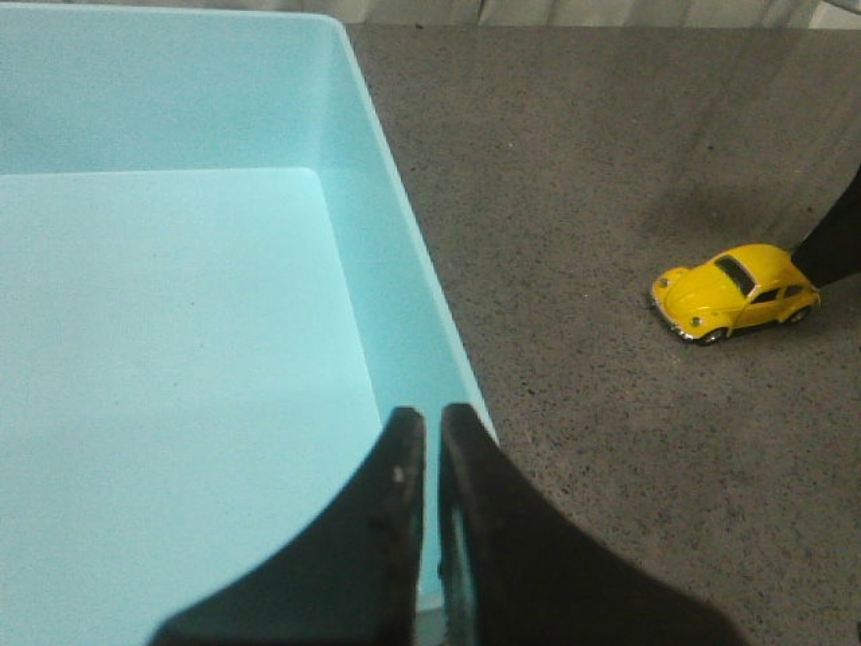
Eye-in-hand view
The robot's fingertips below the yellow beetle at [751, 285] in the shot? Yes.
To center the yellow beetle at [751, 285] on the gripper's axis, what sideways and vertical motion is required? Right 190 mm, down 59 mm.
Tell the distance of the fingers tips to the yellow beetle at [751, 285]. About 332 mm.
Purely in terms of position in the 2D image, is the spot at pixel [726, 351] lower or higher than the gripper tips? Higher.
